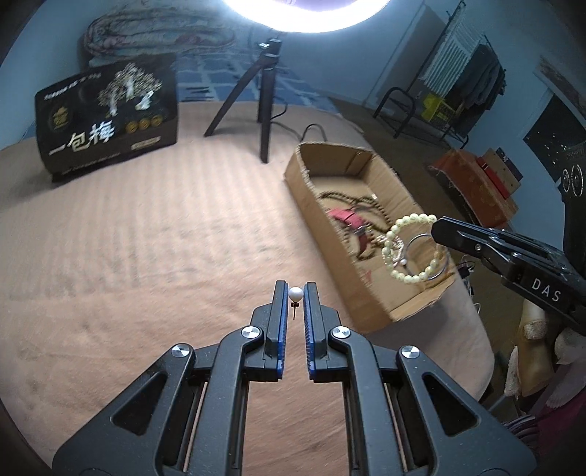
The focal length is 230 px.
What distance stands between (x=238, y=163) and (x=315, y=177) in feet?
0.414

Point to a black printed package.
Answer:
(106, 114)

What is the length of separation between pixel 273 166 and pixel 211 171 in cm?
10.3

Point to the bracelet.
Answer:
(394, 234)

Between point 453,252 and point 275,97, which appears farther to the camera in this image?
point 453,252

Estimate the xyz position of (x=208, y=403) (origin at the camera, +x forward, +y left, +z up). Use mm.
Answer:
(44, 23, -47)

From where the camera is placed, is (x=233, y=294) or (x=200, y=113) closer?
(x=233, y=294)

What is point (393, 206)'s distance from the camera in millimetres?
359

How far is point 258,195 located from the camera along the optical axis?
311 mm

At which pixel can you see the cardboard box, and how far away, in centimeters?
[304, 176], 26.8 centimeters

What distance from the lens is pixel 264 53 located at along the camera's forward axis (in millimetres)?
258

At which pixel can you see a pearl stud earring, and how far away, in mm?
(295, 293), 119 mm

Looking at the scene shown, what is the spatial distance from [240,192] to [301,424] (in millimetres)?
293

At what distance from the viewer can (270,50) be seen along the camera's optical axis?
0.839ft

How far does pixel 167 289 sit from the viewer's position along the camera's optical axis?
19.8 centimetres

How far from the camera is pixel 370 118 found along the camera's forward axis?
1734mm

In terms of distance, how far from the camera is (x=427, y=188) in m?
1.310

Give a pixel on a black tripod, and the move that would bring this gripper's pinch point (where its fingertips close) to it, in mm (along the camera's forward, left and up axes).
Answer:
(266, 95), offset (174, 42, 245)

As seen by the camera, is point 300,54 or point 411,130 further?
point 411,130

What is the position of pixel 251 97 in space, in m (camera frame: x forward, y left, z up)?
(0.529, 0.114, 0.361)

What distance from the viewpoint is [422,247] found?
31.6 centimetres

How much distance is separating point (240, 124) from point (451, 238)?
1.363ft
